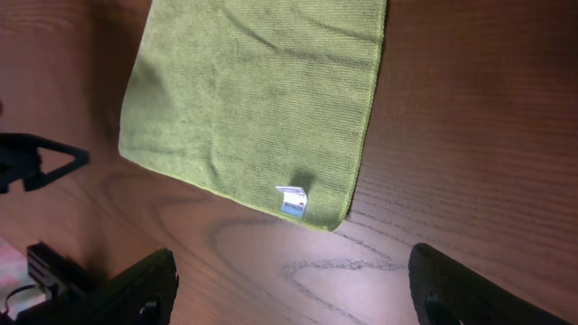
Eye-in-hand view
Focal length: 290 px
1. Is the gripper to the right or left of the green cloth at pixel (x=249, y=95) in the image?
right
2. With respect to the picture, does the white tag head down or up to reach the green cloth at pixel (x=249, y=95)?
up
